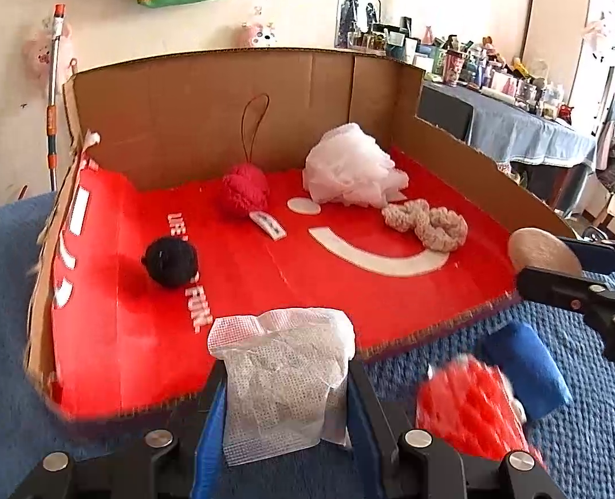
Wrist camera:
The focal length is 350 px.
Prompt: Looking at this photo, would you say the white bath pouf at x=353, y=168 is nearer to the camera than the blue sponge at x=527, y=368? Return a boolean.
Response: False

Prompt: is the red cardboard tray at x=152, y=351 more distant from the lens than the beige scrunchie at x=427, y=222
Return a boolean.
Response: False

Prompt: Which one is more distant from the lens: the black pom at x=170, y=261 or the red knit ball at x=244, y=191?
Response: The red knit ball

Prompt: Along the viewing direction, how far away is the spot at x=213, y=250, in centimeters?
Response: 26.5 centimeters

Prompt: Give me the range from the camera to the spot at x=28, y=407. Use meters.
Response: 0.138 meters

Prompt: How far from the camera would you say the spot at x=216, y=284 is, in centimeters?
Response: 23.5 centimeters

